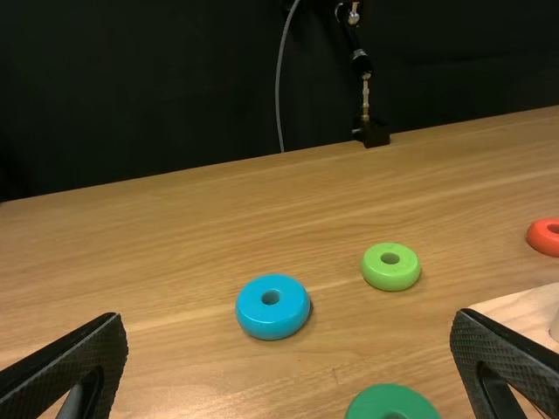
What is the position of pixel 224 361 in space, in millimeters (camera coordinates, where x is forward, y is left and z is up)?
(259, 44, -117)

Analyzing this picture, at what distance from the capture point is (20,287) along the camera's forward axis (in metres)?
0.36

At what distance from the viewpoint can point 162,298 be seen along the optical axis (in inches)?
12.82

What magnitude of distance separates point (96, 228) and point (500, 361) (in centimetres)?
48.9

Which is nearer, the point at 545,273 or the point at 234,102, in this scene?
the point at 545,273

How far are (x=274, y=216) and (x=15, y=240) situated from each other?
350mm

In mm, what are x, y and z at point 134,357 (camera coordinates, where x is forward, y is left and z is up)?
(271, 118, -120)

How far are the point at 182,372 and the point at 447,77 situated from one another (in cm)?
74.0

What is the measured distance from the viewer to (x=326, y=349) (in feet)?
0.85

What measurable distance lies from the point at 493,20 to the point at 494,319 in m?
0.68

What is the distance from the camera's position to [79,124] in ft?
2.04

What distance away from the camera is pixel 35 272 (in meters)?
0.39

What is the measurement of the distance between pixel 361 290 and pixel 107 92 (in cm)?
55.9

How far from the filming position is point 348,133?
72.0 centimetres

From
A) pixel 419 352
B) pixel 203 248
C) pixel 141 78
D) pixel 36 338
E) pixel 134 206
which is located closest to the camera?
pixel 419 352

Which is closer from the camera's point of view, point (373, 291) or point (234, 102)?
point (373, 291)

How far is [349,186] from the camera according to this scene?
1.573 feet

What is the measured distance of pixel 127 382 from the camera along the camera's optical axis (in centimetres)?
25.2

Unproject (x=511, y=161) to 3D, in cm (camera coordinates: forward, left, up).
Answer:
(49.5, -33.5, 6.8)

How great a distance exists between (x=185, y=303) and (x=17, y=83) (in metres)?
0.53

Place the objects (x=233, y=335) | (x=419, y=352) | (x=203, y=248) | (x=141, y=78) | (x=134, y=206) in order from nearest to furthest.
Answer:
(x=419, y=352), (x=233, y=335), (x=203, y=248), (x=134, y=206), (x=141, y=78)

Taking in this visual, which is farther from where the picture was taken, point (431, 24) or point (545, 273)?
point (431, 24)

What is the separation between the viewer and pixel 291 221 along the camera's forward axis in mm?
419
